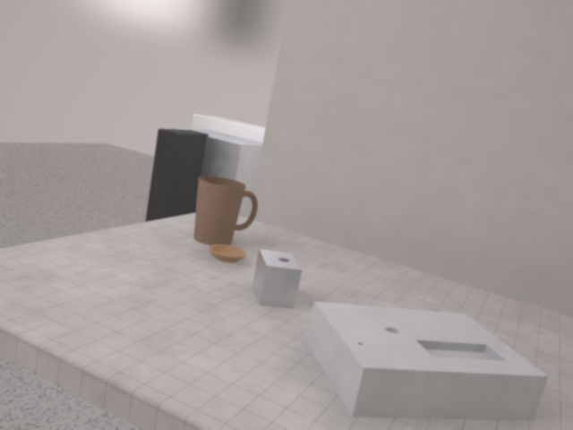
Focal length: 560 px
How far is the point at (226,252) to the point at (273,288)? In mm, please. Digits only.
190

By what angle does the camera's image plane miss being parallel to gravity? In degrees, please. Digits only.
12

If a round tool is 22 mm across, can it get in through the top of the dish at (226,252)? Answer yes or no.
Yes.

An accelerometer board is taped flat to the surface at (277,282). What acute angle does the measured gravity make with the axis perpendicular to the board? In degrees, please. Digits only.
90

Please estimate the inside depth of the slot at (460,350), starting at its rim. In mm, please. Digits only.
9

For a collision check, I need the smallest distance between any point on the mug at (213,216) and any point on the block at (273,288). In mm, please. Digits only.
162

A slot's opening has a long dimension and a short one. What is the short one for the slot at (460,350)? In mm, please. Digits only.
33

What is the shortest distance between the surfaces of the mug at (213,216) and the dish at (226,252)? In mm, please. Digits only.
30

